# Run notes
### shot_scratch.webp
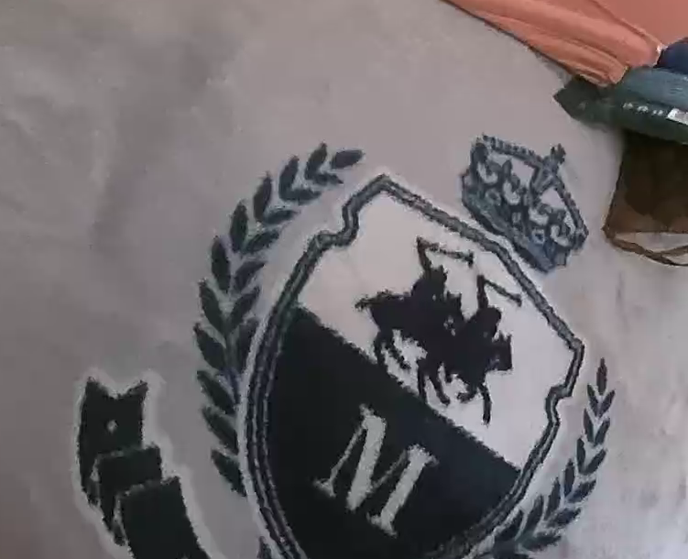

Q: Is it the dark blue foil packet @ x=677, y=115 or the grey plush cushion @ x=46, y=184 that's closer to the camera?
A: grey plush cushion
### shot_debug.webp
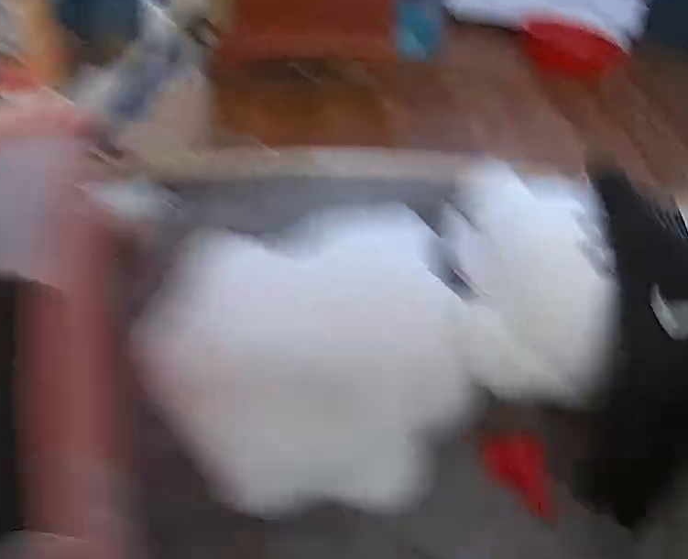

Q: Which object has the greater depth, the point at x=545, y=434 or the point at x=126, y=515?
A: point at x=545, y=434
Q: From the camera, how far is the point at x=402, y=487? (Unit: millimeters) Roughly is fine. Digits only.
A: 287
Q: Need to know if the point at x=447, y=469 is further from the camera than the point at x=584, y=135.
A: no
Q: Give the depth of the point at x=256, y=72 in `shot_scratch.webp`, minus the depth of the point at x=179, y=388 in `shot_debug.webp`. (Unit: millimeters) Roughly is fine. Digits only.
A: -158
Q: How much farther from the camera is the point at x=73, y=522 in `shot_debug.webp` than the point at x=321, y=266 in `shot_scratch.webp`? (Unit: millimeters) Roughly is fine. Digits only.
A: 57
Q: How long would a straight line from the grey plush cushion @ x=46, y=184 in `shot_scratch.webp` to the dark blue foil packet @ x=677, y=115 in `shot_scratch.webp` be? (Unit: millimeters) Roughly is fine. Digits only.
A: 164
